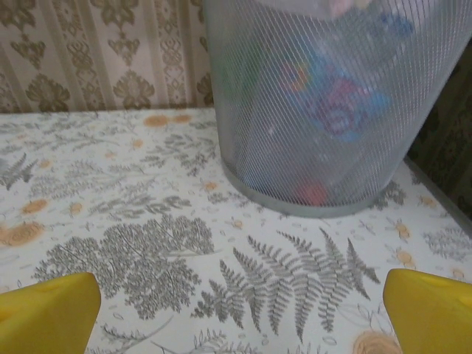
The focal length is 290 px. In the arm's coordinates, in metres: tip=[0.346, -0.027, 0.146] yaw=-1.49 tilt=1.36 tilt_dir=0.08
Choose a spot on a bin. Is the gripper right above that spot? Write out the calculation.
Bin: pixel (332, 110)
Going straight down, the gripper lands: below the image
Gap right in the image ≈ 0.073 m
Gap up in the image ≈ 0.153 m
Image right, in the arm's axes = (cos(yaw), sin(yaw)) = (cos(-1.49), sin(-1.49)) = (0.081, -0.997)
Image up, in the arm's axes = (-sin(yaw), cos(yaw)) = (0.997, 0.081)
Move = gap right × image right + gap up × image up = 0.073 × (0.081, -0.997) + 0.153 × (0.997, 0.081) = (0.158, -0.060) m
Goal = tip + move = (0.346, -0.027) + (0.158, -0.060) = (0.504, -0.087) m
Length of the move = √(0.158² + (-0.060)²) = 0.169 m
Lined up (within 0.02 m)? 0.169 ≥ 0.02, so no
